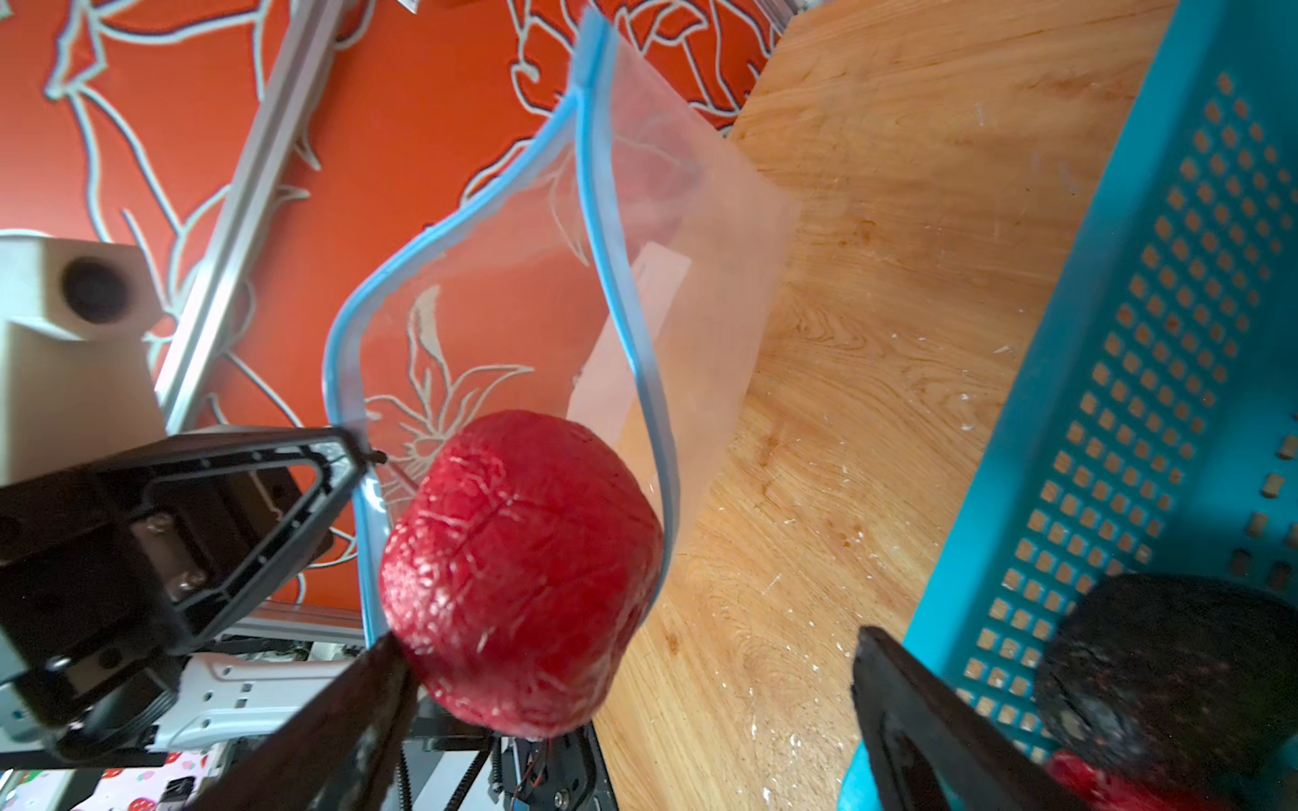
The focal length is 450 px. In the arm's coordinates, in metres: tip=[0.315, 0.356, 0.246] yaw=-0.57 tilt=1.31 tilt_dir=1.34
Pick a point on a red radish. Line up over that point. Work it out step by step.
Red radish: at (524, 545)
Spot straight below the gripper: (628, 650)
Error right in the picture ≈ 0.010 m, after correcting for the viewing angle (in raw pixels, the point is left of the landing spot)
Error up in the picture ≈ 0.010 m
Picture right, in the arm's axes = (cos(yaw), sin(yaw)) = (cos(-0.57), sin(-0.57)) = (0.842, -0.540)
Picture up, in the arm's axes = (-sin(yaw), cos(yaw)) = (0.540, 0.842)
Move = error right * picture right + error up * picture up = 0.010 * (0.842, -0.540) + 0.010 * (0.540, 0.842) = (0.014, 0.003) m
New position = tip + move = (0.315, 0.356) + (0.014, 0.003) = (0.329, 0.359) m
Length of the move = sqrt(0.014^2 + 0.003^2) = 0.014 m
Lined up already (within 0.02 m)? 0.014 < 0.02, so yes
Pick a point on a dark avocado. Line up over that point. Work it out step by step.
Dark avocado: at (1165, 691)
Spot straight below the gripper: (628, 650)
Error right in the picture ≈ 0.060 m
Error up in the picture ≈ -0.002 m
Picture right, in the arm's axes = (cos(yaw), sin(yaw)) = (cos(-0.57), sin(-0.57)) = (0.842, -0.540)
Picture up, in the arm's axes = (-sin(yaw), cos(yaw)) = (0.540, 0.842)
Move = error right * picture right + error up * picture up = 0.060 * (0.842, -0.540) + (-0.002) * (0.540, 0.842) = (0.049, -0.034) m
New position = tip + move = (0.315, 0.356) + (0.049, -0.034) = (0.364, 0.322) m
Length of the move = sqrt(0.049^2 + (-0.034)^2) = 0.060 m
Lined up already (within 0.02 m)? 0.060 >= 0.02, so no
